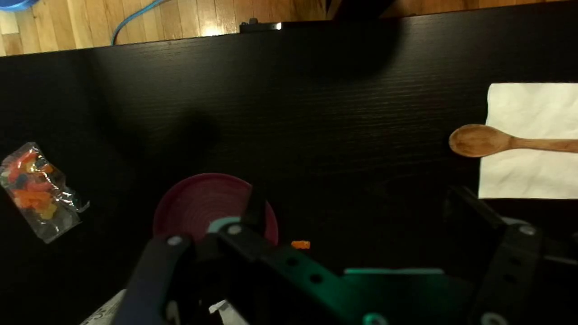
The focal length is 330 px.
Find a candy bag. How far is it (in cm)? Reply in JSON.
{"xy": [35, 190], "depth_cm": 50.5}
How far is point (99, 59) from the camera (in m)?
0.469
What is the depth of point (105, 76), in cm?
47.3
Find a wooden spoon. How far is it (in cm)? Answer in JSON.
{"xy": [481, 141], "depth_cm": 46.5}
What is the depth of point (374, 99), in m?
0.468
